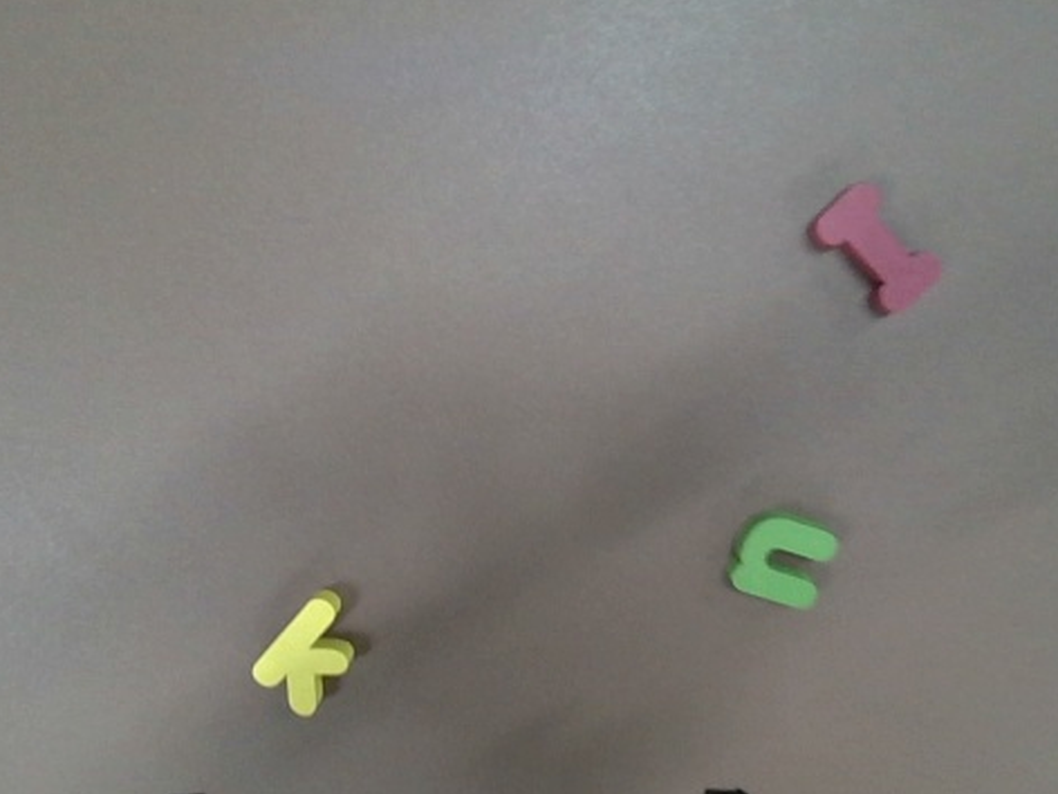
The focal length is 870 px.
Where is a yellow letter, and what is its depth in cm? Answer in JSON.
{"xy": [303, 653], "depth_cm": 24.8}
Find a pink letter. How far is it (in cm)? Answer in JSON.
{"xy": [877, 250], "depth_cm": 21.3}
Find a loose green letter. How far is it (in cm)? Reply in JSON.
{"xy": [760, 550], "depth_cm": 23.4}
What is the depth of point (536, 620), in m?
0.251
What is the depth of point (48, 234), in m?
0.227
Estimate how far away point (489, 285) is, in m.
0.226
